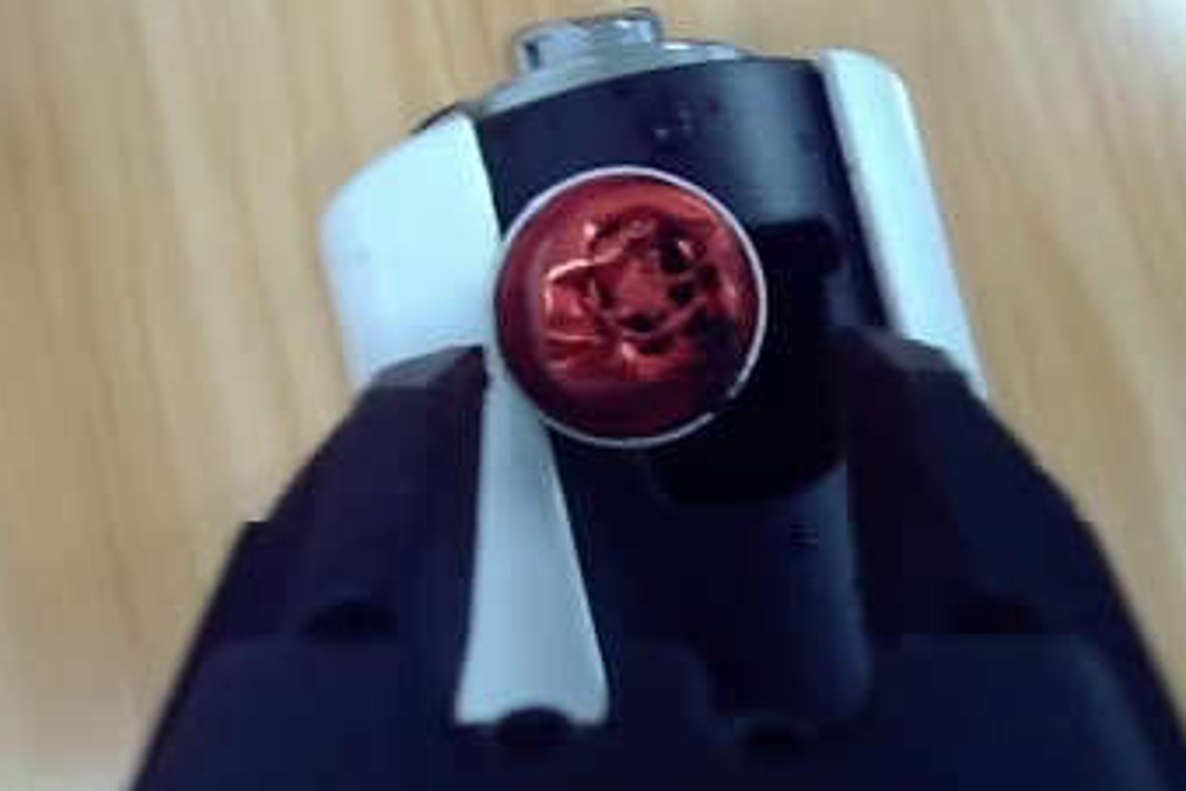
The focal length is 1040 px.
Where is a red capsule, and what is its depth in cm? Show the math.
Position in the image: (631, 302)
Edge pixels: (631, 166), (631, 446)
Apparent size = 446 − 166 = 280 px
Real size ≈ 3.4 cm
Distance from the camera = focal length × real size / apparent size = 1040 × 3.4 / 280 = 12.6 cm
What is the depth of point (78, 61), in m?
0.342
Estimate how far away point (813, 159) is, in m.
0.144
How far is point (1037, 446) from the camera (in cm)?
38.0
